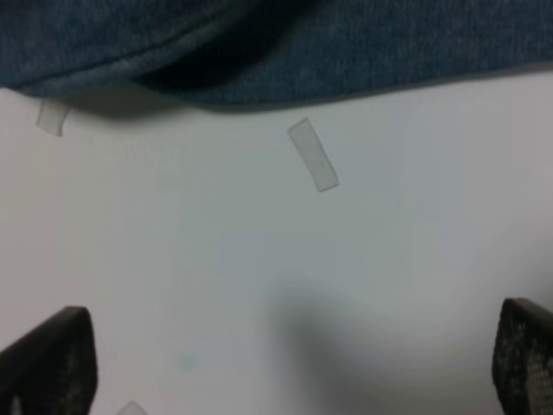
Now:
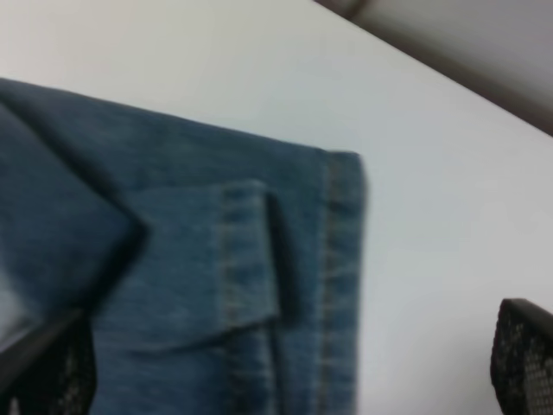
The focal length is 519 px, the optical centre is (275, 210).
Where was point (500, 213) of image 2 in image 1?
out of view
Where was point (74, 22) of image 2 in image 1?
out of view
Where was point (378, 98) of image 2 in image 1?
out of view
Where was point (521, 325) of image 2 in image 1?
on the gripper
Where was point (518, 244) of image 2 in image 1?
out of view
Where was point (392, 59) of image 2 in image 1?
out of view
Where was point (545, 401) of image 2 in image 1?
on the gripper
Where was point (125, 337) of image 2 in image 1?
out of view
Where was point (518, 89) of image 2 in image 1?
out of view
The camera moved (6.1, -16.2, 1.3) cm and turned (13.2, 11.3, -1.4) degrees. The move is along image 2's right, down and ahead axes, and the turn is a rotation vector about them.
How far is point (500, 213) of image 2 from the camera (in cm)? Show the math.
Match in image 1: out of view, so can't triangulate
Depth ≈ 23.1 cm
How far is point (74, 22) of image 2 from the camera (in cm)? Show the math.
Match in image 1: out of view, so can't triangulate
Depth ≈ 19.8 cm
